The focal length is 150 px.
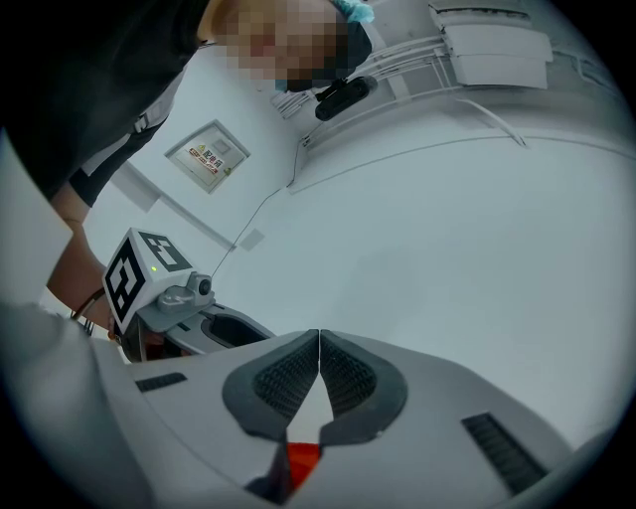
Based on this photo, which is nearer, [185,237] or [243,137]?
[185,237]

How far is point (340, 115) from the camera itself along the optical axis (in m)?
1.28

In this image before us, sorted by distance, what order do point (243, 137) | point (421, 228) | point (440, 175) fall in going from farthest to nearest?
point (243, 137) → point (440, 175) → point (421, 228)

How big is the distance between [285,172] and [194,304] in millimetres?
1598

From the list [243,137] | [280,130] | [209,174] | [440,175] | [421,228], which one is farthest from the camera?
[280,130]

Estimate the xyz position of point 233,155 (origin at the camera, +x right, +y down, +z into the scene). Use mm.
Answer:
(-743, -852, 1034)

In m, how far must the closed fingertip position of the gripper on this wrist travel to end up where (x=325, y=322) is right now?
0.39

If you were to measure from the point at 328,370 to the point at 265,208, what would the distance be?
1.25 m

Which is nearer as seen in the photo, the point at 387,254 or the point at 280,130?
the point at 387,254

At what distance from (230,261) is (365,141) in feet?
4.75

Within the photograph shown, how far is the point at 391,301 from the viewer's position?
38.6 cm

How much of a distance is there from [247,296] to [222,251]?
0.46 meters

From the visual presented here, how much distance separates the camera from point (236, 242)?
1.04 meters

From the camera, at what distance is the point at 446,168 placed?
1.584 feet

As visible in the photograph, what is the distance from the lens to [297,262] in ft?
2.32

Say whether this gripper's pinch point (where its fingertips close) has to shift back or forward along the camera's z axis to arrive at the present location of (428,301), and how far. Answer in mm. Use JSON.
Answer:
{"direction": "forward", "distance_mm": 220}

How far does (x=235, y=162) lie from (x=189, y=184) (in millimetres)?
438

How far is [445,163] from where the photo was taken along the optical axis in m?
0.50

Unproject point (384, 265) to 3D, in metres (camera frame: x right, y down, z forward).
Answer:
(0.200, 0.032, 0.454)

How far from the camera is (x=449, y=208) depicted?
0.41 m

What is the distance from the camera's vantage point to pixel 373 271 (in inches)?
18.30

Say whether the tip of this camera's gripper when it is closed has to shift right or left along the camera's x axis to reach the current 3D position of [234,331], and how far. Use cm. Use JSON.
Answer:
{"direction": "left", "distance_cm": 8.6}

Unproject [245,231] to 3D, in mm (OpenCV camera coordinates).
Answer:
(-566, -187, 1066)

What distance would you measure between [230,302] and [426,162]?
54.41 inches

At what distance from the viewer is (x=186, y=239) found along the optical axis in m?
0.81

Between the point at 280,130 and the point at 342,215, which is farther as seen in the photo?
the point at 280,130

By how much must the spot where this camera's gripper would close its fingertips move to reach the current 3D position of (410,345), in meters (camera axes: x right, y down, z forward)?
(0.225, 0.164, 0.194)
